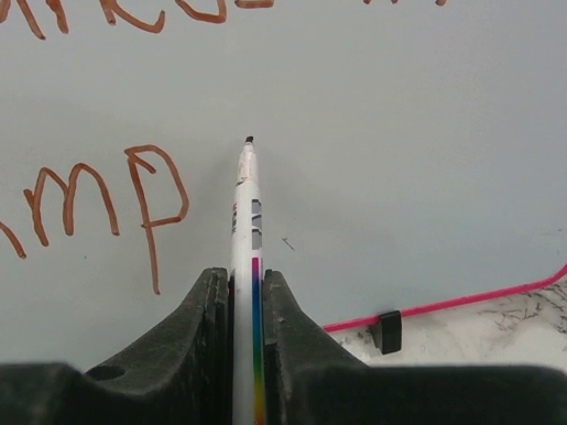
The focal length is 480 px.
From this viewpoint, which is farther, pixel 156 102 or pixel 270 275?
pixel 156 102

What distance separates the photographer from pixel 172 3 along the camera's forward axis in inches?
7.32

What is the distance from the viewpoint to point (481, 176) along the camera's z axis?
258 millimetres

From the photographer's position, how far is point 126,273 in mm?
245

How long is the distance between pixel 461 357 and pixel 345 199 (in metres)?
0.15

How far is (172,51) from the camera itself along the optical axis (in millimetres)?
196

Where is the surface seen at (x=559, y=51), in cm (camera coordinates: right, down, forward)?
(13.0, -7.6, 23.0)

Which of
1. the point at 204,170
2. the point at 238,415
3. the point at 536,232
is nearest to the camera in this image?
the point at 238,415

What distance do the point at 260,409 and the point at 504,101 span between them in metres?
0.20

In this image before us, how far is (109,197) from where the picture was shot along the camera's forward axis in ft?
0.73

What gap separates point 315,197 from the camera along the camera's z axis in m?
0.24

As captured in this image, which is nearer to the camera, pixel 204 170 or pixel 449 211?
pixel 204 170

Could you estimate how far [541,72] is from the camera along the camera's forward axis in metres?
0.23

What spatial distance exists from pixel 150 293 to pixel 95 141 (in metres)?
0.09

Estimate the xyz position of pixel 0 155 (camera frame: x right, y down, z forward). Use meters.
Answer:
(-0.124, -0.025, 0.204)

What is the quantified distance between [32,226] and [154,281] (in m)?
0.07

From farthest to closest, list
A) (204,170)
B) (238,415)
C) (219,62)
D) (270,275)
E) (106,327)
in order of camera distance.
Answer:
(106,327) > (204,170) > (219,62) > (270,275) > (238,415)

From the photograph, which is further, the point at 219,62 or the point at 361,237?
the point at 361,237

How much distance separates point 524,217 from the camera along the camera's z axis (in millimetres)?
277

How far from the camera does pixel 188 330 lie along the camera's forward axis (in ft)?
0.31

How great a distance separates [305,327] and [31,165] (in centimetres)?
16.8

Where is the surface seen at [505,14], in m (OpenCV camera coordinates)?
(0.098, -0.088, 0.215)

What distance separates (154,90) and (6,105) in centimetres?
6.2
